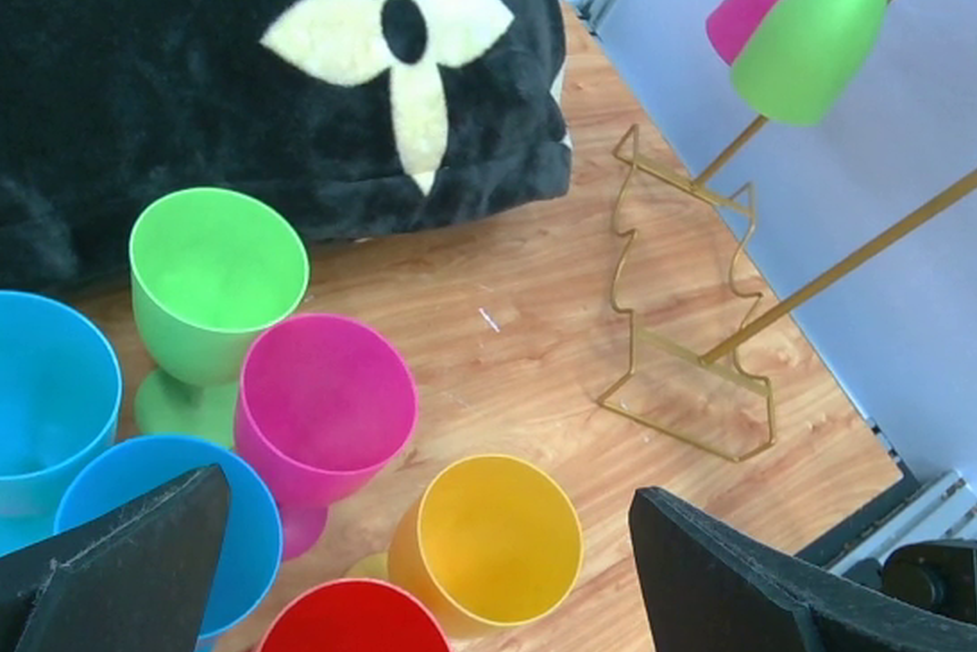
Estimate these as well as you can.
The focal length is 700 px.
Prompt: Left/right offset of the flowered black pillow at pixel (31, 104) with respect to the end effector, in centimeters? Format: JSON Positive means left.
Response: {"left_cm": 18.7}

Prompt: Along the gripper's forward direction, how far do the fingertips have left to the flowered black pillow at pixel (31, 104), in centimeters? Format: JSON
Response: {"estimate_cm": 22.3}

